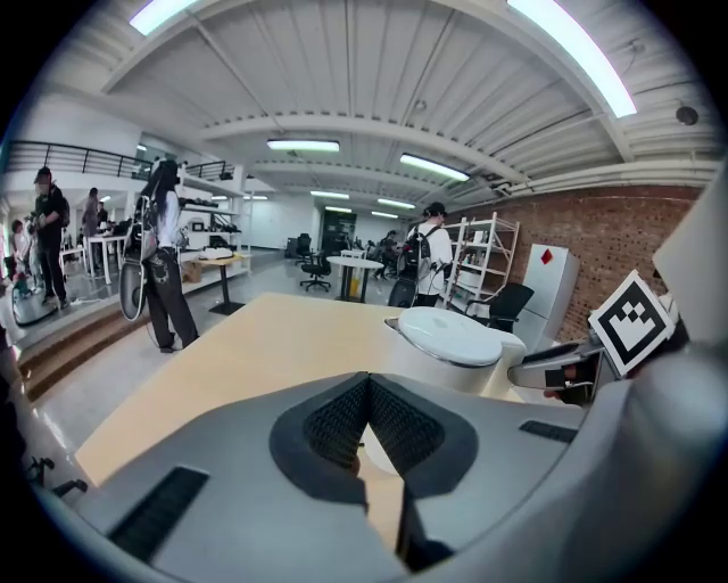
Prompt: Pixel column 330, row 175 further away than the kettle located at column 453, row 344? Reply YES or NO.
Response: YES

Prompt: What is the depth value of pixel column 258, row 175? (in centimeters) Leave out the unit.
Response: 380.5

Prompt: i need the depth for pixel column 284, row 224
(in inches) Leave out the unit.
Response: 206.6

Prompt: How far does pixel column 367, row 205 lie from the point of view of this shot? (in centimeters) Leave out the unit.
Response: 512.1

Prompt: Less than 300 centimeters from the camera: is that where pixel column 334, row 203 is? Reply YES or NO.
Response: NO

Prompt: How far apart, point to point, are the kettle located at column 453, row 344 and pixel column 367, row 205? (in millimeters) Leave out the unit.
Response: 5647

